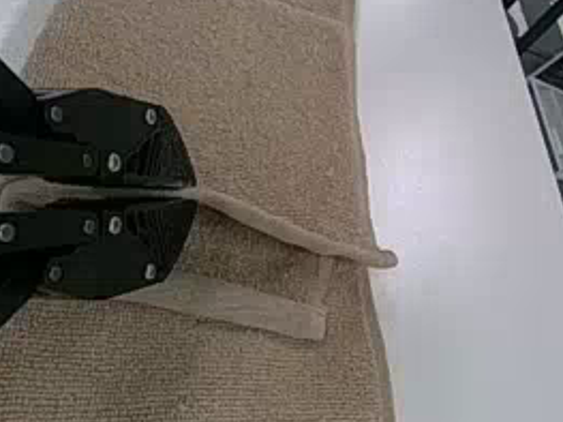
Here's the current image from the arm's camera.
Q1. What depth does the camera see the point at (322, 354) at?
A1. 223 millimeters

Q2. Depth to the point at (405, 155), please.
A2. 314 millimeters

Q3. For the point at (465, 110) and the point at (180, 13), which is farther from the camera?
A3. The point at (465, 110)

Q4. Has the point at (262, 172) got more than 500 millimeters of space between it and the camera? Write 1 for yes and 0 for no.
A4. 0

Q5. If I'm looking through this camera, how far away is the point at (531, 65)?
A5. 2094 millimeters

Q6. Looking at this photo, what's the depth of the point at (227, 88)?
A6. 273 millimeters

